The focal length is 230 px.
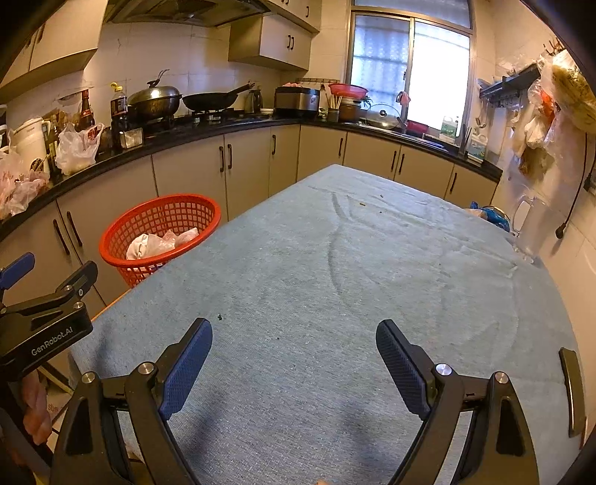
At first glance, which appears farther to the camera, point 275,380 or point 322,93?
point 322,93

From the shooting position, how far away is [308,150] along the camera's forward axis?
1.538 meters

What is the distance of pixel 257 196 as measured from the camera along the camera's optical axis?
1379 millimetres

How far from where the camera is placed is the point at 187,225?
16.16 inches

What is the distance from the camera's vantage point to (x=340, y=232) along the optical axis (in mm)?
322

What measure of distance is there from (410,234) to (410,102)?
6.118 ft

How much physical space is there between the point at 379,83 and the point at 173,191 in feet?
6.414

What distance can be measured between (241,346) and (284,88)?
5.680ft

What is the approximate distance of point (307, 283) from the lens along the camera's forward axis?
0.774 feet

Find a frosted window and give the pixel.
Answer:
(410,71)

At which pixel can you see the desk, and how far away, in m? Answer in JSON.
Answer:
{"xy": [335, 280], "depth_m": 0.243}

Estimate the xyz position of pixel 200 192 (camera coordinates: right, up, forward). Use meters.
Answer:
(-0.423, 0.295, 0.954)

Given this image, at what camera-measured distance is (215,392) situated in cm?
13.6

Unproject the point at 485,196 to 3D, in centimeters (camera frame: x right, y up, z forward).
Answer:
(123.6, 38.7, 104.2)

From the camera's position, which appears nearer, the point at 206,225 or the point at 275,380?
the point at 275,380

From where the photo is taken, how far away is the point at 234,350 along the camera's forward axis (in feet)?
0.548

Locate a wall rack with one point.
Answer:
(510, 84)

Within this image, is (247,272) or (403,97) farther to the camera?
(403,97)

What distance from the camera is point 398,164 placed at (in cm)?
128.2

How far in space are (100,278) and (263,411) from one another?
84.0 cm
